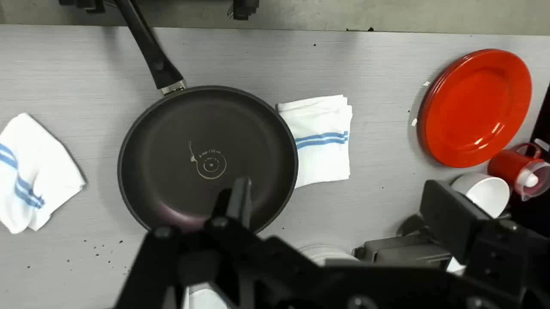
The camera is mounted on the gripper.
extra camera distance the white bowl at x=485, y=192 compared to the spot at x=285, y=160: 94mm
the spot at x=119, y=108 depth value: 528mm
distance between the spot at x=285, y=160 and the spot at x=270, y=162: 32mm
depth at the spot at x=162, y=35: 504mm
